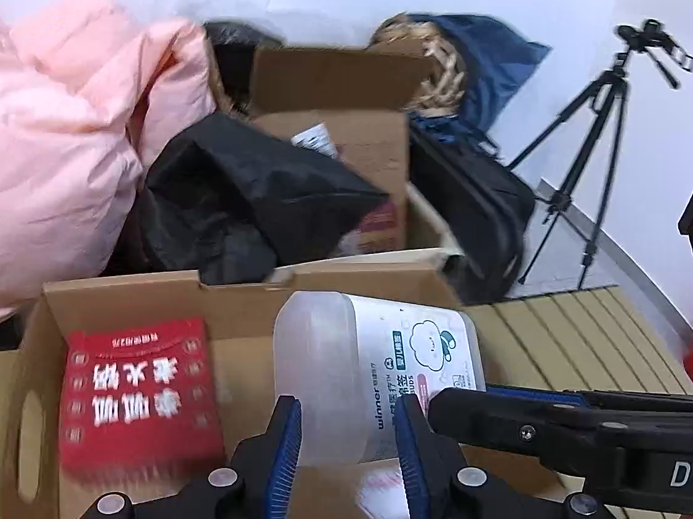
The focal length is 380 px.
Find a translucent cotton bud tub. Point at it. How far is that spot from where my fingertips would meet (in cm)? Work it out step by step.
Where the fingertips would meet: pixel (346, 407), depth ~ 13.1 cm
Translucent cotton bud tub: pixel (375, 361), depth ~ 12.0 cm
Ahead = object depth - fingertip depth = 12.0 - 13.1 = -1.1 cm
Right of the fingertips ~ 0.9 cm
Down from the fingertips ~ -1.8 cm
Total distance = sqrt(ahead**2 + right**2 + down**2) = sqrt((-1.1)**2 + 0.9**2 + (-1.8)**2) = 2.3 cm
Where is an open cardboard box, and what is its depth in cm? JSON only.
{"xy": [123, 286], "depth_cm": 21.7}
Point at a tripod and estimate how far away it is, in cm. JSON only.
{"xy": [596, 121], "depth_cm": 67.6}
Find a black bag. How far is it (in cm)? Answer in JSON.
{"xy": [252, 194], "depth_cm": 25.9}
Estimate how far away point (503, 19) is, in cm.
62.9
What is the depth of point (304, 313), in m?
0.12
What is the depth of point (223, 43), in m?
0.37
